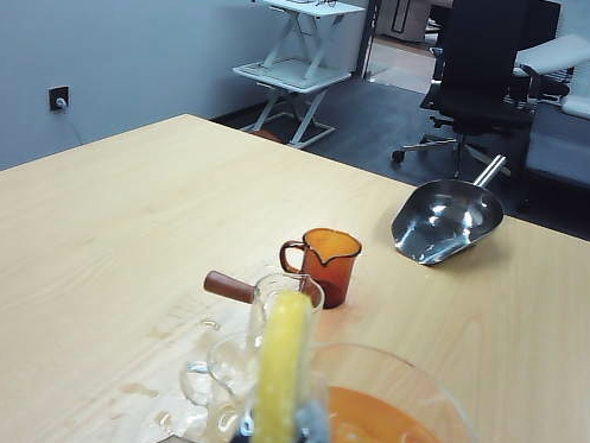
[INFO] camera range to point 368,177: 34in
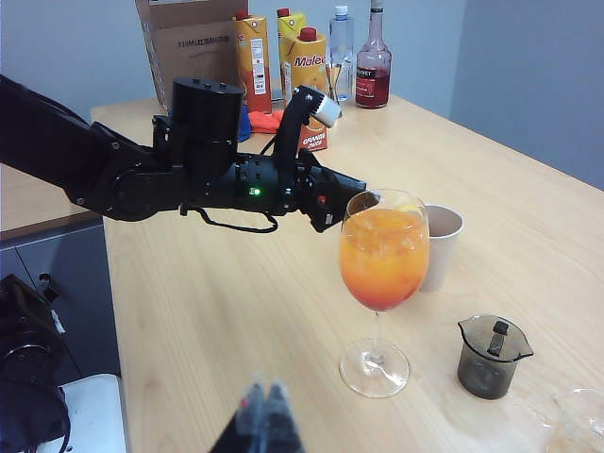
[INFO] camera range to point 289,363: 18in
